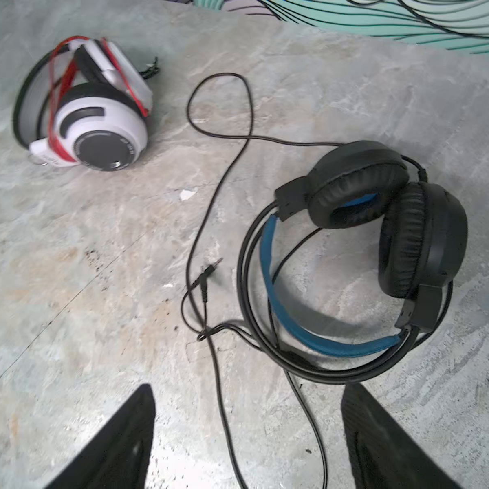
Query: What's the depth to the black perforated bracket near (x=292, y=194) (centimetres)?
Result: I'd estimate 28.1 centimetres.
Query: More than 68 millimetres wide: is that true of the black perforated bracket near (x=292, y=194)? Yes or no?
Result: no
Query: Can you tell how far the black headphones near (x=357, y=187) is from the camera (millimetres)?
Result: 241 millimetres or so.
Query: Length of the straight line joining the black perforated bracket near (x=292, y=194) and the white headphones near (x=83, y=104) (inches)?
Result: Looks like 9.5 inches.
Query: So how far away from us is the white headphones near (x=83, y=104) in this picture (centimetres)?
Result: 29.6 centimetres from the camera.
